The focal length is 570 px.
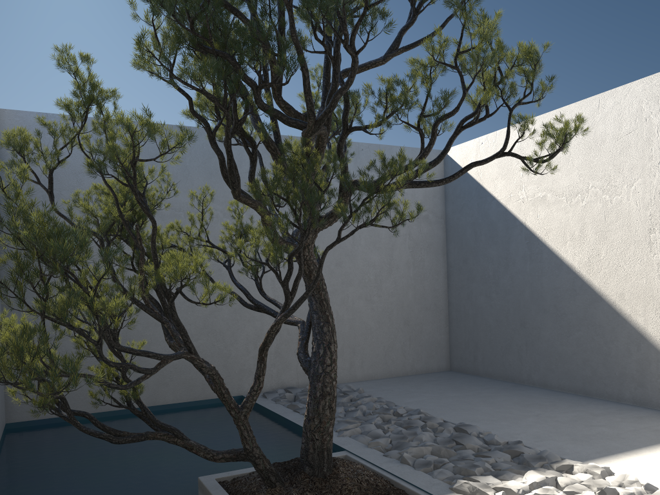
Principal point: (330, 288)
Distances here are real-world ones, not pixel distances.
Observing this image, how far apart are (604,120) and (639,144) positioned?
428 millimetres

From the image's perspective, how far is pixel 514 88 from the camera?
254cm

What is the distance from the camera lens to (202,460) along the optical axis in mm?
3887

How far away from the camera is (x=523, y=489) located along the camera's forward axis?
9.78 feet

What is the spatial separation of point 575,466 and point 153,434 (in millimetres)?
2360

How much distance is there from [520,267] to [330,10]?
462 centimetres

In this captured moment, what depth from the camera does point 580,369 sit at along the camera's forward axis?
212 inches

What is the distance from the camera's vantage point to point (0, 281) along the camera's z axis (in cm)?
165

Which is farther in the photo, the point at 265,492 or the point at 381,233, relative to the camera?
the point at 381,233

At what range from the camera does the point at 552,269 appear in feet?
18.5

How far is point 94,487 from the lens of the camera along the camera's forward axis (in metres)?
3.42

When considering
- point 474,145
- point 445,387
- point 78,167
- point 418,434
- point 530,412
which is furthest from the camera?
point 474,145

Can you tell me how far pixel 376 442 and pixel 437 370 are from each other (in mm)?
3311

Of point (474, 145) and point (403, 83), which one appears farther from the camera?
point (474, 145)

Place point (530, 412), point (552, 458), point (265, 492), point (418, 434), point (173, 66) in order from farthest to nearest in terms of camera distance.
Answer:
point (530, 412) → point (418, 434) → point (552, 458) → point (265, 492) → point (173, 66)

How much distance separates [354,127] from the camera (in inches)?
104

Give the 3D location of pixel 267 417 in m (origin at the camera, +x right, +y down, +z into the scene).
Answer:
(-0.56, 1.15, 5.08)

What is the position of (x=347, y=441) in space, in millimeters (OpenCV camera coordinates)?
(127, 1089, 4074)

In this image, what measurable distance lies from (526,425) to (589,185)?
2347 millimetres

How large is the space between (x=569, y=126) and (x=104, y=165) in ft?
6.29

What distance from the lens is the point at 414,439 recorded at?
3.99m

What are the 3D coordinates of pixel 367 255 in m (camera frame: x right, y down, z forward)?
(0.43, -0.39, 6.62)

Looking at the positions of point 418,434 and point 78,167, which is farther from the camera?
point 78,167
